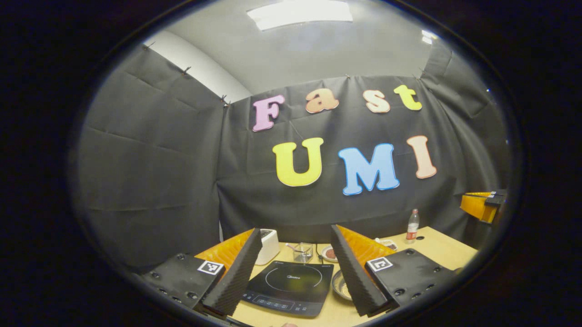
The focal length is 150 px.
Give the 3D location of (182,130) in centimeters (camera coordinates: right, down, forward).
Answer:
(-81.0, -30.1, 82.8)

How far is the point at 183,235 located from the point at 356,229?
43.89 inches

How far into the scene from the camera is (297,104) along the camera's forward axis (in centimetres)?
110.3

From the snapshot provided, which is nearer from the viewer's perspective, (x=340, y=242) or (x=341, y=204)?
(x=340, y=242)

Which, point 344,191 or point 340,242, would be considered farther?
point 344,191

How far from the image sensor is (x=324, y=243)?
826mm

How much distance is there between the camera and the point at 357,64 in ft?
5.907

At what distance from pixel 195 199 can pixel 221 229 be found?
0.411 m

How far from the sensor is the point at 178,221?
64.8 centimetres

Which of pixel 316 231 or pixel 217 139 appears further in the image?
pixel 217 139

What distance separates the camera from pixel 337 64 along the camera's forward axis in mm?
1954

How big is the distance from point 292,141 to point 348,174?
472 millimetres

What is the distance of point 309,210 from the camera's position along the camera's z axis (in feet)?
2.945

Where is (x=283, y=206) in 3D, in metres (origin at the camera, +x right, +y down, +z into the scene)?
(-0.049, 0.309, 0.949)

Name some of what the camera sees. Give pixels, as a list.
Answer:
- pot (342, 285)

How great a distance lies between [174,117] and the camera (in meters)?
0.754

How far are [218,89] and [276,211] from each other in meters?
2.291

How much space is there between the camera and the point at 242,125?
1211 millimetres
